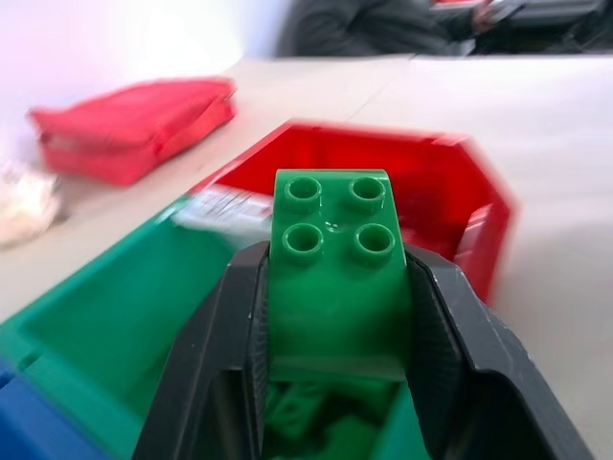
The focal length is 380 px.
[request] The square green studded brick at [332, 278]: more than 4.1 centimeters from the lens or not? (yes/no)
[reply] Yes
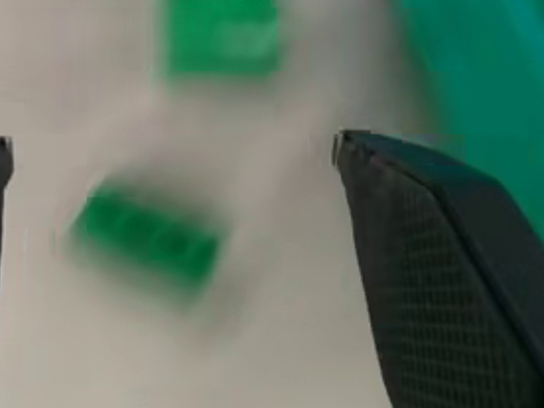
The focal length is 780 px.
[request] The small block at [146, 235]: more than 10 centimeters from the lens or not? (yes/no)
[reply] Yes
